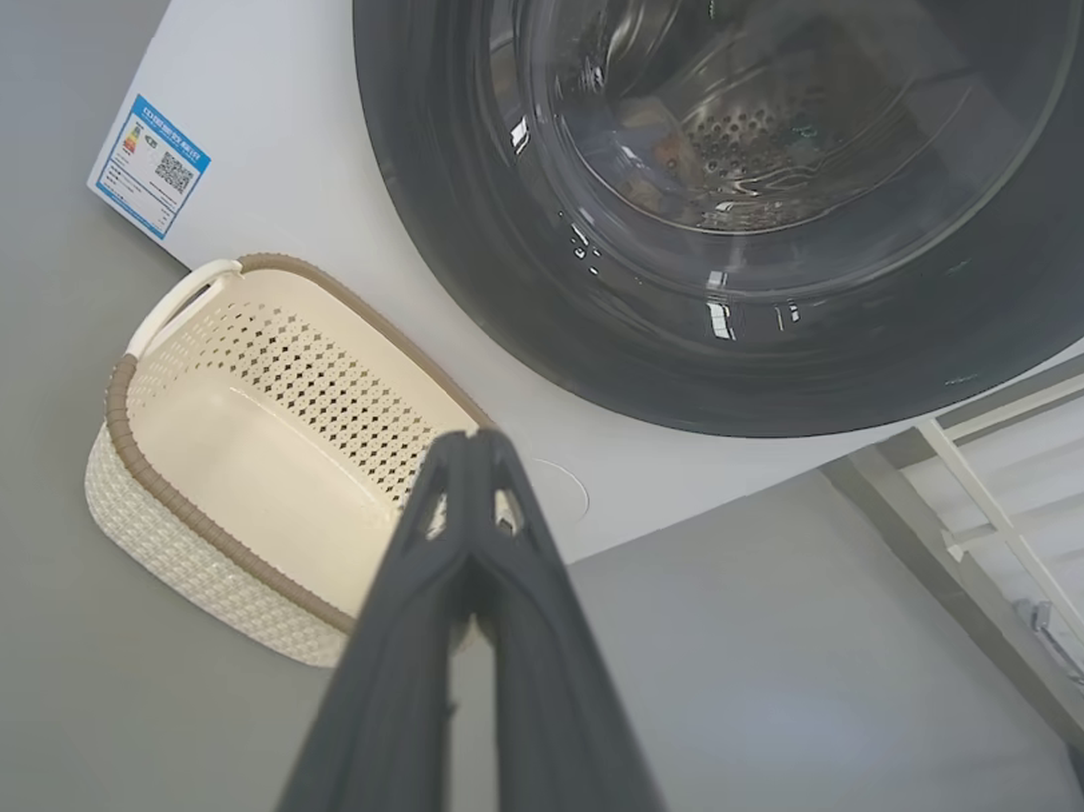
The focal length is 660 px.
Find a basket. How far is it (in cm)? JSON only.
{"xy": [284, 405], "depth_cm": 53.1}
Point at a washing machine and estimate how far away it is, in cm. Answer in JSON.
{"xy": [759, 144], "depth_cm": 41.7}
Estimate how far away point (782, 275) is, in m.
0.444
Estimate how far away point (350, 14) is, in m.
0.403
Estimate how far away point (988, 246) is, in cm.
37.2
